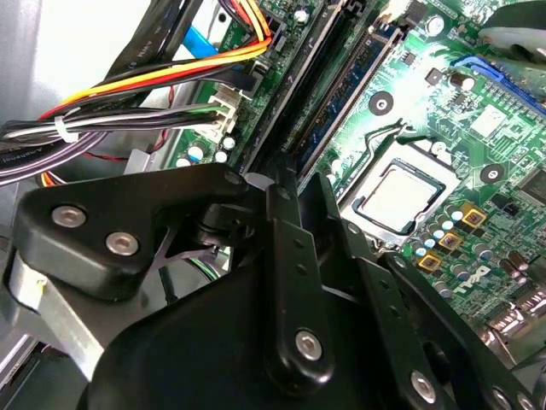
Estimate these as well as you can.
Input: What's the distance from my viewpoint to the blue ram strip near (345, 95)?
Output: 147mm
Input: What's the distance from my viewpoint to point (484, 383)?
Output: 80mm
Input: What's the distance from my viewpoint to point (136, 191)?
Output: 89mm
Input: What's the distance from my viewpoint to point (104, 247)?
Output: 69mm
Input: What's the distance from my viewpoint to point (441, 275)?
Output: 217mm
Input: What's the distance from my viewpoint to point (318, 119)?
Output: 160mm
